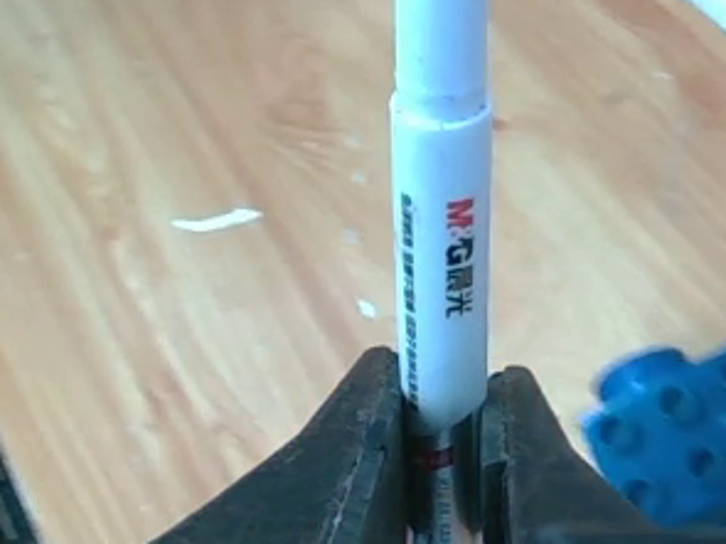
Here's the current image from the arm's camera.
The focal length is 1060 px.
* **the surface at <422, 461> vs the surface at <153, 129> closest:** The surface at <422, 461>
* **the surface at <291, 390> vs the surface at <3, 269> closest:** The surface at <291, 390>
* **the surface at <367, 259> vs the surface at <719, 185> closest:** The surface at <719, 185>
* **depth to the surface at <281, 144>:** 380 millimetres
